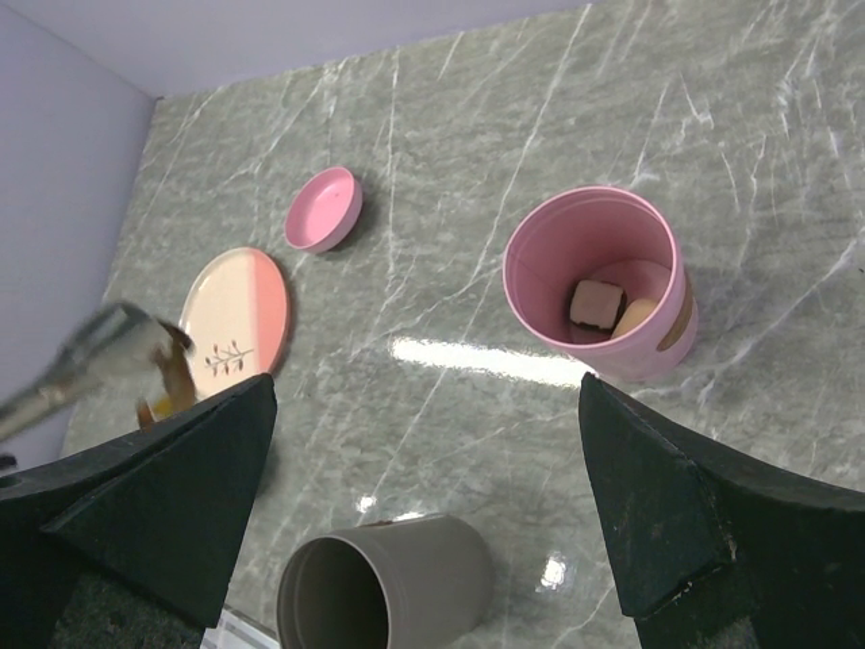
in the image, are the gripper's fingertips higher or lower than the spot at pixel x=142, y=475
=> higher
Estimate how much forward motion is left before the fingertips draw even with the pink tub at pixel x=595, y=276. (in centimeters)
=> 24.6
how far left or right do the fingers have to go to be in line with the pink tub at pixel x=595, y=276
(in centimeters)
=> right: 13.6
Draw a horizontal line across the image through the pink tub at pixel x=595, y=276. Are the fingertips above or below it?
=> below
